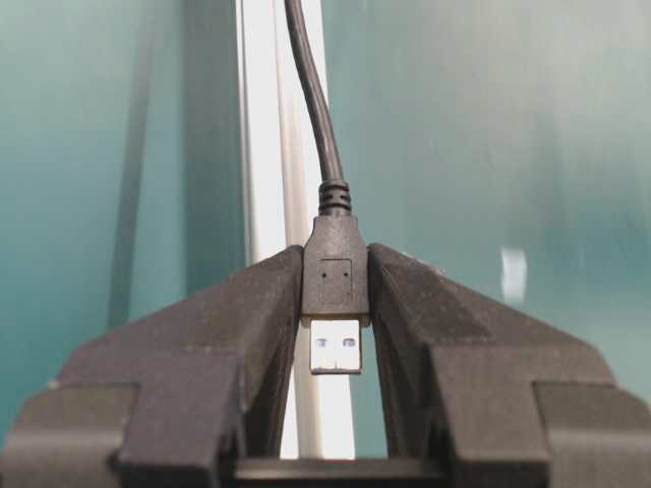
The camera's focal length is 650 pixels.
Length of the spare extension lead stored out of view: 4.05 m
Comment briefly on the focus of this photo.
Connector fairly sharp, background blurred.
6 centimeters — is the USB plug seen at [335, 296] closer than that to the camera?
no
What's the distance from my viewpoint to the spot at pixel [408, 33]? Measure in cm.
From where the picture was taken, the spot at pixel [408, 33] is about 28.6 centimeters away.
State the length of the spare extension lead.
The spare extension lead is 4.05 m long.
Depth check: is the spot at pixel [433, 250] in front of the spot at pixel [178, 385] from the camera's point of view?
no
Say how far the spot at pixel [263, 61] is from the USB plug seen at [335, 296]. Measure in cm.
As the crow flies, the spot at pixel [263, 61] to the USB plug seen at [335, 296] is 14.1 centimeters.
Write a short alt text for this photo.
A gripper holds a USB connector on a dark cable in front of a blurred teal background.
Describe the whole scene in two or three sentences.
A dark gripper holds a USB connector between its two fingers, with the metal end pointing toward the bottom of the photo and a dark cable running up out of view. Behind it is a blurry teal background crossed by pale vertical strips.
